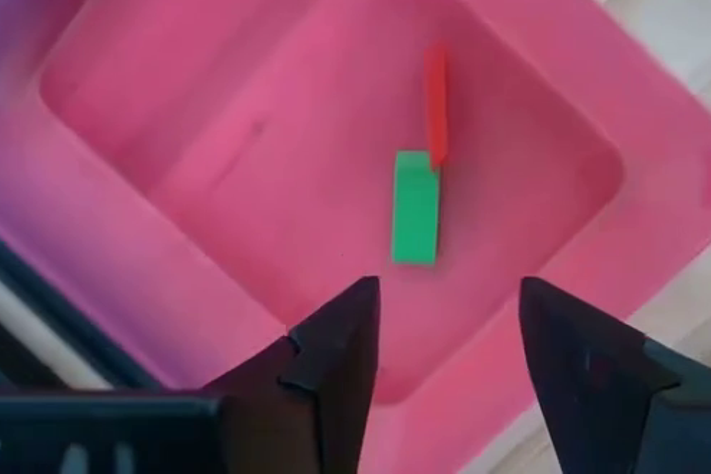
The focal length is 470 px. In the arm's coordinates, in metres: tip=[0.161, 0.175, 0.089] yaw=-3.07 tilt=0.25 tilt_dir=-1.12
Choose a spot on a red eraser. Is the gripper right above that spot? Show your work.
Red eraser: pixel (435, 104)
Where the gripper would land: (461, 234)
Gap right in the image ≈ -0.010 m
Gap up in the image ≈ 0.057 m
Image right, in the arm's axes = (cos(yaw), sin(yaw)) = (cos(-3.07), sin(-3.07)) = (-0.997, -0.072)
Image up, in the arm's axes = (-sin(yaw), cos(yaw)) = (0.072, -0.997)
Move = gap right × image right + gap up × image up = -0.010 × (-0.997, -0.072) + 0.057 × (0.072, -0.997) = (0.014, -0.056) m
New position = tip + move = (0.161, 0.175) + (0.014, -0.056) = (0.175, 0.119) m
Distance to move = √(0.014² + (-0.056)²) = 0.058 m
Lined up (within 0.02 m)? 0.058 ≥ 0.02, so no
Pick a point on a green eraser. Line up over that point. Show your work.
Green eraser: pixel (412, 207)
Where the gripper would land: (461, 234)
Gap right in the image ≈ -0.021 m
Gap up in the image ≈ 0.014 m
Image right, in the arm's axes = (cos(yaw), sin(yaw)) = (cos(-3.07), sin(-3.07)) = (-0.997, -0.072)
Image up, in the arm's axes = (-sin(yaw), cos(yaw)) = (0.072, -0.997)
Move = gap right × image right + gap up × image up = -0.021 × (-0.997, -0.072) + 0.014 × (0.072, -0.997) = (0.022, -0.012) m
New position = tip + move = (0.161, 0.175) + (0.022, -0.012) = (0.183, 0.163) m
Distance to move = √(0.022² + (-0.012)²) = 0.025 m
Lined up before moving (within 0.02 m)? 0.025 ≥ 0.02, so no
